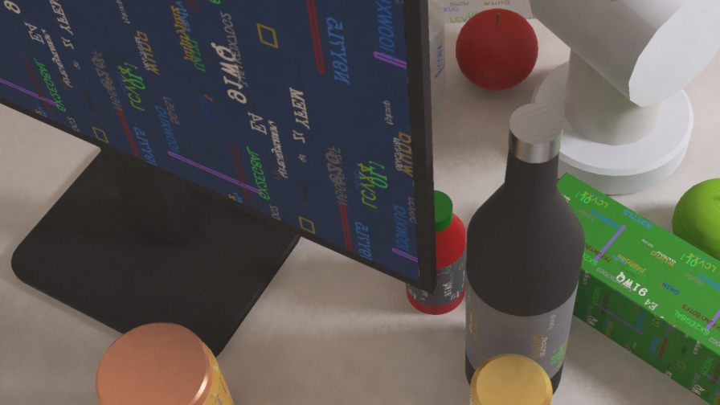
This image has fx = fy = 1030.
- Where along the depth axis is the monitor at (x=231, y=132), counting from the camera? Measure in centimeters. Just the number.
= 67.6
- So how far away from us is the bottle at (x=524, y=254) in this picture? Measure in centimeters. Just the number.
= 63.5
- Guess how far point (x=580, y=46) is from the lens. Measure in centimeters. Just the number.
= 81.1
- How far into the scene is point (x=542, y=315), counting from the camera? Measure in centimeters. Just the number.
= 67.8
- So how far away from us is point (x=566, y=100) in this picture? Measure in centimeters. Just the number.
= 90.4
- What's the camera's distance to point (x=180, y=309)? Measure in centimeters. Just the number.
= 86.3
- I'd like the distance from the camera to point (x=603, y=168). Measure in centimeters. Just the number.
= 88.4
